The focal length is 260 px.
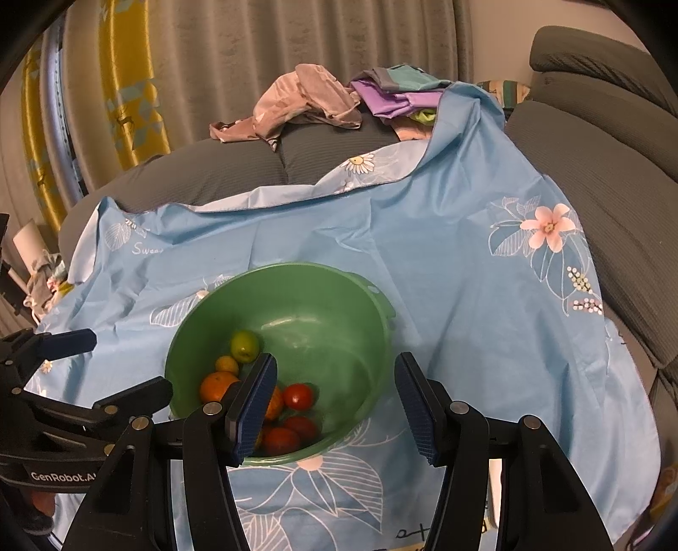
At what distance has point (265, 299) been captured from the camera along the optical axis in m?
0.297

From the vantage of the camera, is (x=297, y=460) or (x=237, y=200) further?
(x=237, y=200)

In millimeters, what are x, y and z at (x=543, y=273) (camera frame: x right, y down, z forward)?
(340, -28, 335)

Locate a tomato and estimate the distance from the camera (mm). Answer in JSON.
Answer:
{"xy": [297, 396], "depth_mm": 228}

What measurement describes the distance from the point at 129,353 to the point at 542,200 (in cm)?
77.6

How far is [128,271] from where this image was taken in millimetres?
459

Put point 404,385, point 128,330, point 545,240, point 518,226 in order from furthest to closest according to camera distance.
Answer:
point 518,226 → point 545,240 → point 128,330 → point 404,385

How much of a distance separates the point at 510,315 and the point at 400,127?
1.596 feet

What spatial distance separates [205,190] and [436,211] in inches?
20.28

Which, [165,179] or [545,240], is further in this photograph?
[165,179]

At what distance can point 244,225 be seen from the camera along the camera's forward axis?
1.765 feet

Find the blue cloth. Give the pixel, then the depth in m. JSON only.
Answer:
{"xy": [445, 263], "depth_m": 0.394}

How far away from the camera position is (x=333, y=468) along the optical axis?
191mm

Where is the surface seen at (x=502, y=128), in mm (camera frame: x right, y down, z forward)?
(389, -383, 436)

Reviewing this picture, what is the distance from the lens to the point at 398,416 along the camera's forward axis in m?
0.226

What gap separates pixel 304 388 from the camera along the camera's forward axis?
234mm

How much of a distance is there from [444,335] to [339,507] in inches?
8.66

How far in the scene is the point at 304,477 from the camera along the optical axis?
0.186m

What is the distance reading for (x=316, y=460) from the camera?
198 mm
